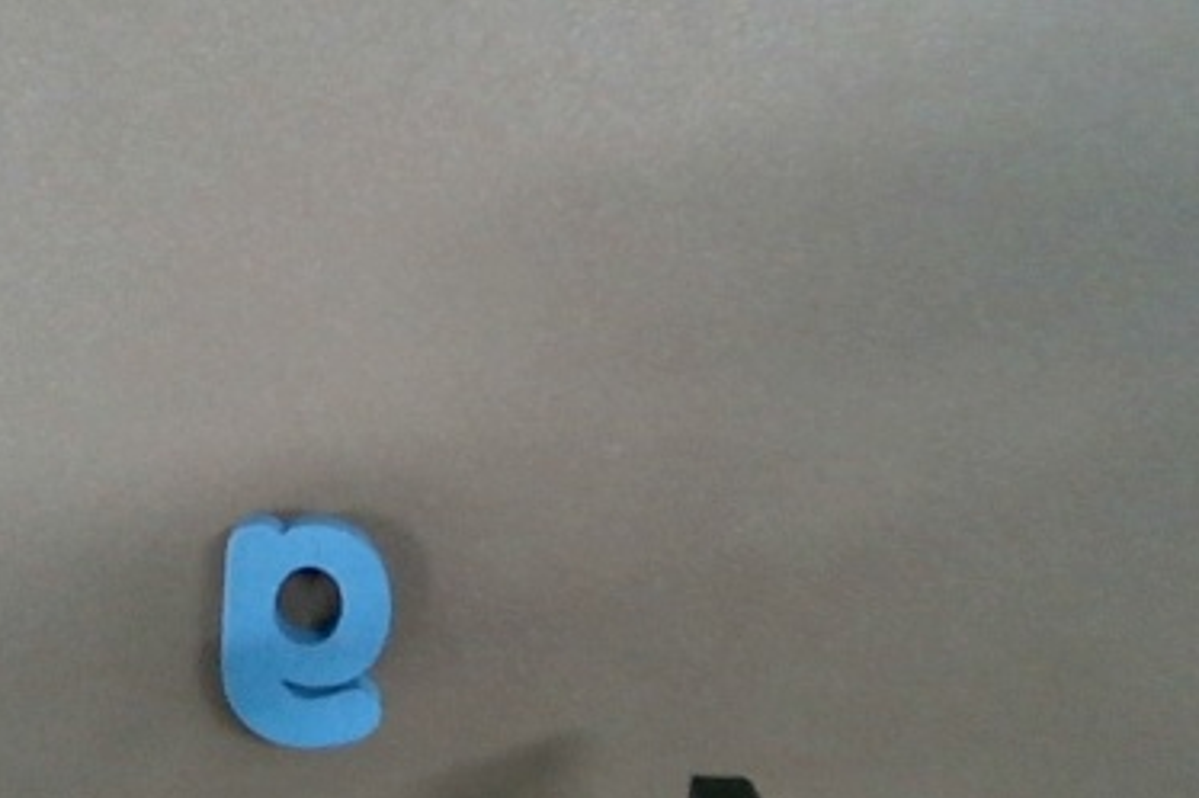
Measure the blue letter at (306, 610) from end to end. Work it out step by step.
Physical size ≈ 3.4 cm
Opposite edges: (306, 517), (306, 748)
Size in pixels = 748 - 517 = 231 px
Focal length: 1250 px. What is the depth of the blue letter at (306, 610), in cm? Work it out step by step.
Distance from the camera = focal length * physical size / size in pixels = 1250 * 3.4 / 231 = 18.4 cm
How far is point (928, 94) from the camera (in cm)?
17.8
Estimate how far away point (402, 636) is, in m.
0.184
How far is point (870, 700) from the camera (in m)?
0.189
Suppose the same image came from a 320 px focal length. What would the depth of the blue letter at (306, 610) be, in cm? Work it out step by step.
Distance from the camera = focal length * physical size / size in pixels = 320 * 3.4 / 231 = 4.7 cm
